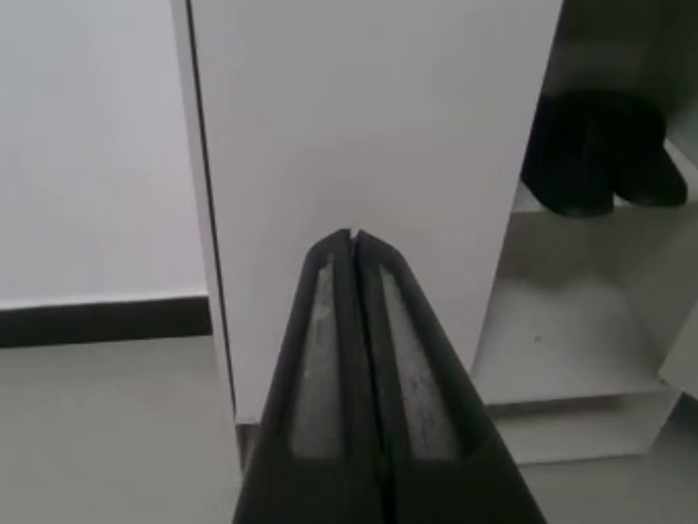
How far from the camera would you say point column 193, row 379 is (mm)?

980 millimetres from the camera.

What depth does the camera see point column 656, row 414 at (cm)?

Somewhere near 89.3 centimetres.

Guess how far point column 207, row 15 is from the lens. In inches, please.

Roughly 17.6 inches from the viewpoint.

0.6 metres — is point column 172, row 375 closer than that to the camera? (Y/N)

N.

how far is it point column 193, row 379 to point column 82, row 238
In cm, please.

Estimated: 25.9 centimetres.

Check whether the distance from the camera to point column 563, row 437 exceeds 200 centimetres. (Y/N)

N.

